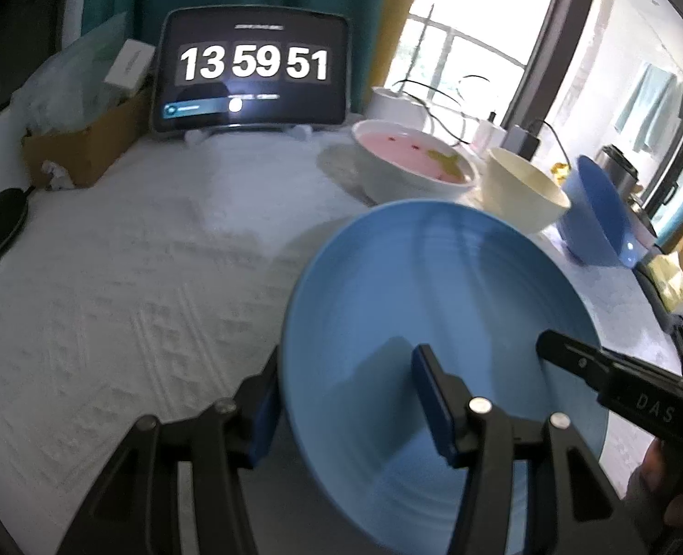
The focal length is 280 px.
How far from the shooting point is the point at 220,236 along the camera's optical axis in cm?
18.3

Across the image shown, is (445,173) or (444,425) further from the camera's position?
(445,173)

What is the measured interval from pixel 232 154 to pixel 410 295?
0.23 meters

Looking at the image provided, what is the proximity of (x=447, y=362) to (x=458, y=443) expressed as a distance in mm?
70

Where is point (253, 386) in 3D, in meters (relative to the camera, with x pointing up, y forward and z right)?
(-0.037, 0.087, -0.030)

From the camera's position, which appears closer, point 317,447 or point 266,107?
point 317,447

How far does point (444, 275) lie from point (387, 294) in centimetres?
4.3

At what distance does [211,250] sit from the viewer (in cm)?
17.3

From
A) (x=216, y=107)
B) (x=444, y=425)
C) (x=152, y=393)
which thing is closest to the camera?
(x=444, y=425)

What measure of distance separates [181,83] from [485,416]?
1.246 ft

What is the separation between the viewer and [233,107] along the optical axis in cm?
26.6

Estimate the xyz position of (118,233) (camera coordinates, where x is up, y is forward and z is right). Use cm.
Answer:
(3.4, 16.4, -17.0)

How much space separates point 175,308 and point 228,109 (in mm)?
247

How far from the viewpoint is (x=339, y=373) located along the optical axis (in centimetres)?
11.0

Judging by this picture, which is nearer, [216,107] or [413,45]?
[216,107]

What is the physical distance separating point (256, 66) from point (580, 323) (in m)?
0.40

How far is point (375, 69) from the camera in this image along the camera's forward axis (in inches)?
13.08

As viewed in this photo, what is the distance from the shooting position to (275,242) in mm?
191

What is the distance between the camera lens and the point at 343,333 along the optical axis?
12.1 cm

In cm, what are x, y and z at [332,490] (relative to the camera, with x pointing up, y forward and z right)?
(-6.4, 6.7, -0.3)

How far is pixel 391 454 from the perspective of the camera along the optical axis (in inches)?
3.74

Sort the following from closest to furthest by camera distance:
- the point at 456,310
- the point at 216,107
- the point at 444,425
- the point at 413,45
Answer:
the point at 444,425
the point at 456,310
the point at 216,107
the point at 413,45

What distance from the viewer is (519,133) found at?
34.6cm
